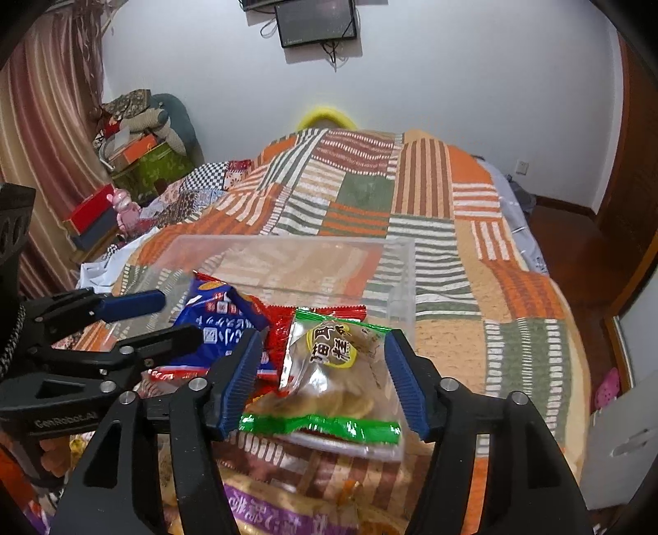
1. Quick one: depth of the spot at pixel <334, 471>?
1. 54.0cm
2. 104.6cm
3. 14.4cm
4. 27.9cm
3
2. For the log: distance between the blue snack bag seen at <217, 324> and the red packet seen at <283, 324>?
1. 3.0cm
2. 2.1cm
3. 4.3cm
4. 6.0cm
4
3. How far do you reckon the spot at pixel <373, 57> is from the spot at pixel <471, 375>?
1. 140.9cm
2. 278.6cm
1
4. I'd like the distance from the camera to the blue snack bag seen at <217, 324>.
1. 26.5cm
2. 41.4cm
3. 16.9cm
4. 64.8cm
3
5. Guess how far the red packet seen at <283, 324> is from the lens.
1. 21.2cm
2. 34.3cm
1
